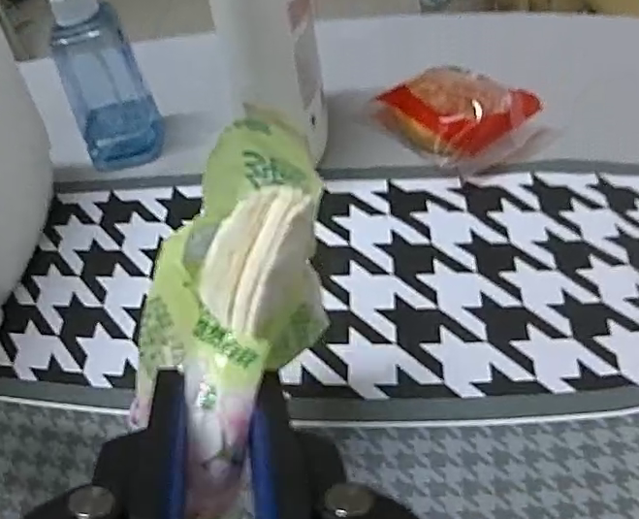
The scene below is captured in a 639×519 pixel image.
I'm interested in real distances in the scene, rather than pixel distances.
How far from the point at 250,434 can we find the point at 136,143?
0.240 meters

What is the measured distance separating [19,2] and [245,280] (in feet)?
9.809

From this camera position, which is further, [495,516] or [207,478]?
[495,516]

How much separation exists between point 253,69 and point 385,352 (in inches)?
4.93

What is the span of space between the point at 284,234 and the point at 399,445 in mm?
116

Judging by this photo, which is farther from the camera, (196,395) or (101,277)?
(101,277)

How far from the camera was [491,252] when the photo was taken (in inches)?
10.00

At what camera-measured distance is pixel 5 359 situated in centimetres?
23.7

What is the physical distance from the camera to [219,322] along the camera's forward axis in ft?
0.374

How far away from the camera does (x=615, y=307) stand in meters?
0.229

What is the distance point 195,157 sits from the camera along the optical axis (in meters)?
0.314

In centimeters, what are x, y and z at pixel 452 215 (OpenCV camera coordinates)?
(6.1, -1.9, 26.9)

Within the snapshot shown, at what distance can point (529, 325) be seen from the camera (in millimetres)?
228

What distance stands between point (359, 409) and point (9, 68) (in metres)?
0.212

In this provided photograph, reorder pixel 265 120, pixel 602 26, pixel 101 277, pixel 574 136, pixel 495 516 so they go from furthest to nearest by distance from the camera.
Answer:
pixel 602 26 → pixel 574 136 → pixel 101 277 → pixel 495 516 → pixel 265 120

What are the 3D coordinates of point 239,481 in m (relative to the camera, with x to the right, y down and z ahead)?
(-0.015, 0.044, 0.111)

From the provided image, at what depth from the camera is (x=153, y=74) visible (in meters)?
0.376

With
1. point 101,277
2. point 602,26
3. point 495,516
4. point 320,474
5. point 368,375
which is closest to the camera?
point 320,474

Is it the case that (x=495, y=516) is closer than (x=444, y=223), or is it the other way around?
(x=495, y=516)

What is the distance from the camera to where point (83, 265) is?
270 mm

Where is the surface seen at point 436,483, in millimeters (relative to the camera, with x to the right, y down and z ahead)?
(42, 76, 192)

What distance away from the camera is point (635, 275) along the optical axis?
236mm
